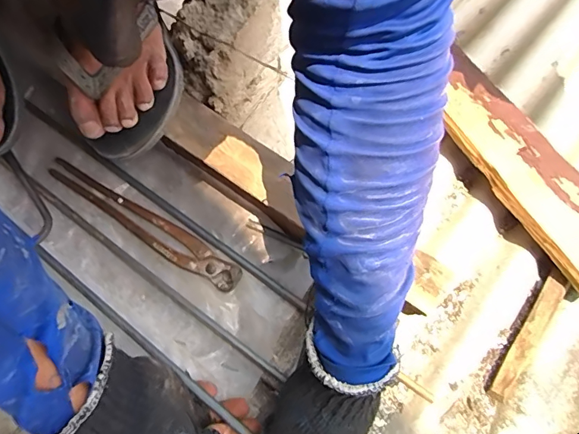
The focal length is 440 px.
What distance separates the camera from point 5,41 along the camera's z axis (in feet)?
1.524

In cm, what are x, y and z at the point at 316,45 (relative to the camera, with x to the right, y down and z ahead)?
(1.4, -8.7, 22.3)

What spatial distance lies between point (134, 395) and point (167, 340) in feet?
0.429

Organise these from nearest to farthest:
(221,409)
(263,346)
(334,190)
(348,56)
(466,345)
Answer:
(348,56)
(334,190)
(221,409)
(263,346)
(466,345)

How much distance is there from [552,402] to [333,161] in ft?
1.393

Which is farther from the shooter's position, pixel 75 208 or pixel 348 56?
pixel 75 208

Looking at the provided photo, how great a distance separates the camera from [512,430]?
1.498 feet

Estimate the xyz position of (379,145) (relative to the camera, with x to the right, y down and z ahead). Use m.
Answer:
(0.047, -0.037, 0.232)

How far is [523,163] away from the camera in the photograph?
1.807ft

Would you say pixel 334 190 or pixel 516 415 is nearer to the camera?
pixel 334 190

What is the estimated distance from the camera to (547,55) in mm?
742

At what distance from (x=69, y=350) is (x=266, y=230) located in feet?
0.766

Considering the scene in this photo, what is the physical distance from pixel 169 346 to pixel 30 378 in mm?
176

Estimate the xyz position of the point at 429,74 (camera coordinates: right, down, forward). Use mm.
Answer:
(69, -71, 219)

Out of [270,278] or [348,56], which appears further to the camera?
[270,278]

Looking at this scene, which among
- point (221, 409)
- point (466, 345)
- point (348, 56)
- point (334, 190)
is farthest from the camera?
point (466, 345)

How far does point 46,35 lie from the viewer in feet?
1.493

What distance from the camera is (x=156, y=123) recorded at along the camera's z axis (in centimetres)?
41.0

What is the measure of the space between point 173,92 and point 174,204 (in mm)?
120

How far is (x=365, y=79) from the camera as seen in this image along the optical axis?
0.726 ft

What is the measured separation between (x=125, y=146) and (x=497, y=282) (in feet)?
1.484

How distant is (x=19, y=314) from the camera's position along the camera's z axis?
0.823ft

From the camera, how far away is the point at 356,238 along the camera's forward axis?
261 mm
